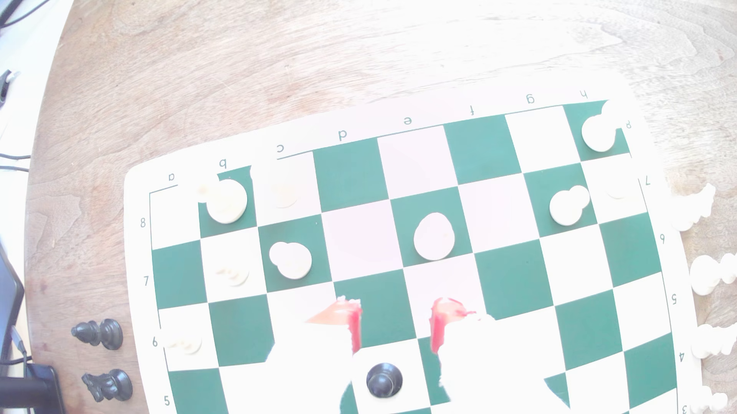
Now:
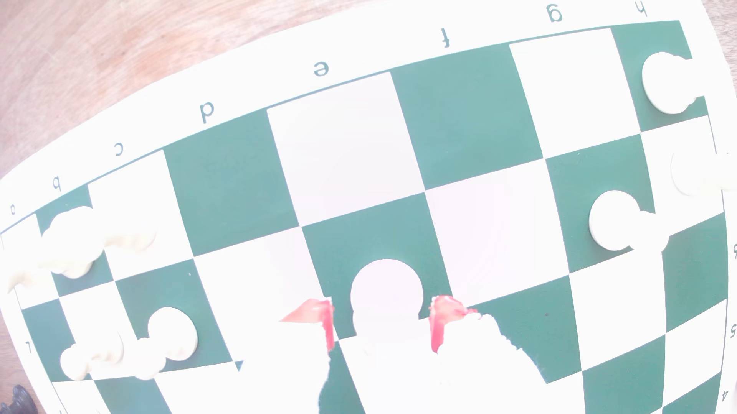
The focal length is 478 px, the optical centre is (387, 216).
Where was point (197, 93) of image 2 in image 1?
[338, 125]
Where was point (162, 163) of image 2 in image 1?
[310, 158]
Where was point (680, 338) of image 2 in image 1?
[626, 294]
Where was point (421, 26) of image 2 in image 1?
[459, 104]
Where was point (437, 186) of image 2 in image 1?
[464, 183]
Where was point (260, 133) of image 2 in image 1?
[372, 149]
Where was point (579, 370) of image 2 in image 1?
[552, 305]
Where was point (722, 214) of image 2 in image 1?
[646, 213]
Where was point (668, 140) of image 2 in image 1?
[601, 167]
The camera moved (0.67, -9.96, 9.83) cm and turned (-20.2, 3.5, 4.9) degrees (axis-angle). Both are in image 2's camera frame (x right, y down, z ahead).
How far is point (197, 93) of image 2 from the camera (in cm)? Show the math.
Match in image 1: (338, 125)
Lens distortion: too large to triangulate
Depth by eye ~ 13.3 cm
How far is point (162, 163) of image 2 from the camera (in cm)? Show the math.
Match in image 1: (310, 158)
Lens distortion: too large to triangulate
Depth by eye ~ 13.6 cm
